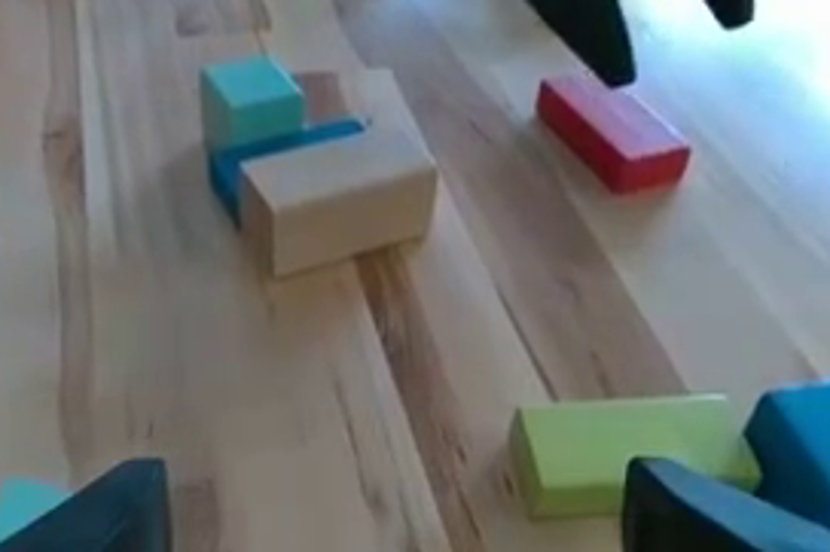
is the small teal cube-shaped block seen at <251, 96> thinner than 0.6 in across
No

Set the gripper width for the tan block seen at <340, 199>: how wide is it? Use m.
Approximately 0.04 m

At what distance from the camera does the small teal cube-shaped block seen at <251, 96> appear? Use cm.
Approximately 35 cm

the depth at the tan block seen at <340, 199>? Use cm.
Approximately 32 cm

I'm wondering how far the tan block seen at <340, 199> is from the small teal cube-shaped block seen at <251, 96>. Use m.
Approximately 0.06 m

